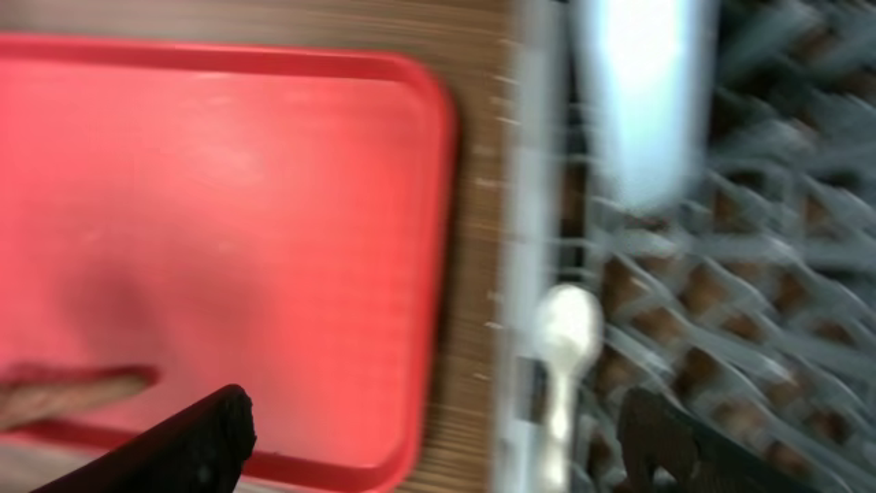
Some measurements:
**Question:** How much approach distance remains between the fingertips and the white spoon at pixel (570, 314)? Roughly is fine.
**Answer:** 0.14 meters

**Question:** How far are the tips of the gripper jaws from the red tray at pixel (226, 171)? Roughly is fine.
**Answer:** 0.28 meters

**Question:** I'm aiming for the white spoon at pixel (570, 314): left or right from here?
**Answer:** Right

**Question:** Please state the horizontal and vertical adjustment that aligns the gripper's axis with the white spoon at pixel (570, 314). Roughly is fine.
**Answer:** Right: 0.08 meters, then down: 0.07 meters

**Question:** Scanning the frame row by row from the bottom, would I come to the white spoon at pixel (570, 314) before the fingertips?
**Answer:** No

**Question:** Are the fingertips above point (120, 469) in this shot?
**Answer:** Yes

